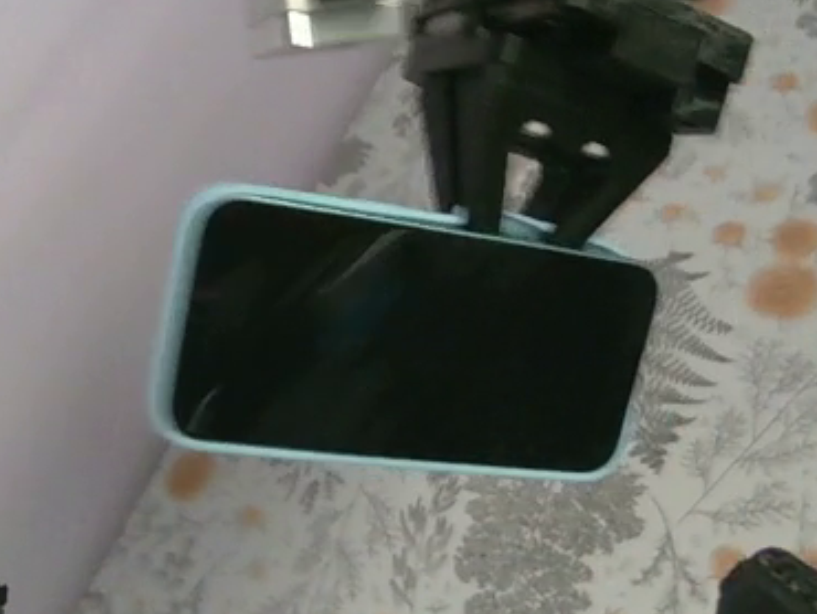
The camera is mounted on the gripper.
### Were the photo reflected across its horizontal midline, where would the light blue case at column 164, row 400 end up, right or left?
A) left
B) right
A

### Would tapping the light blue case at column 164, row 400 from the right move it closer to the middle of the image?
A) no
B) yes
A

